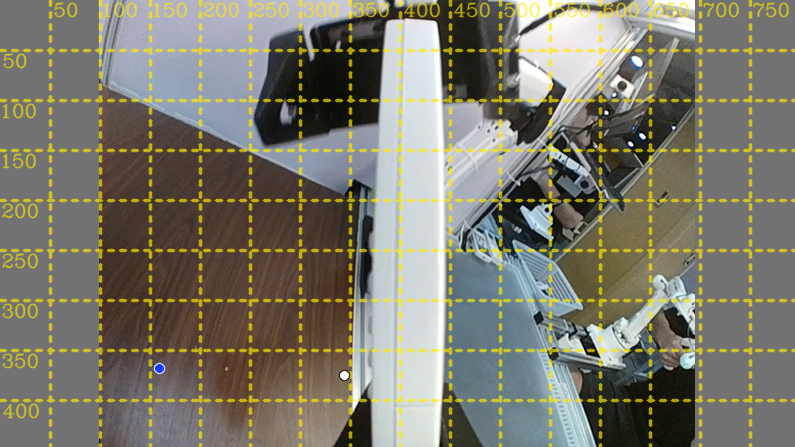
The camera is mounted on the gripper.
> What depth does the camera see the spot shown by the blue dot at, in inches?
about 9.2 inches
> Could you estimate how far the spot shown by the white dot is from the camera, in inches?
about 14.5 inches
